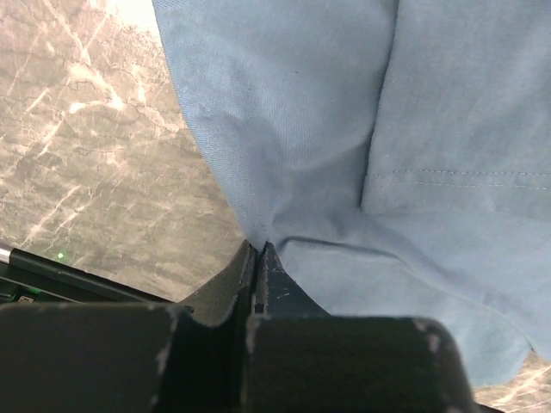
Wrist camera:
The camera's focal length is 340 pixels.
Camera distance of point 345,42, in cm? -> Estimated at 12.3 cm.
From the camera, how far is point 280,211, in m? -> 0.164 m.
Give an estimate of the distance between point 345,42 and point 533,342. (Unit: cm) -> Straight line: 21.5 cm.
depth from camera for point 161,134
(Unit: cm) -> Looks like 15.0 cm.
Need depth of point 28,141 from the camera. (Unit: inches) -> Maybe 6.1 in.
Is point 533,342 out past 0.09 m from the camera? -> Yes
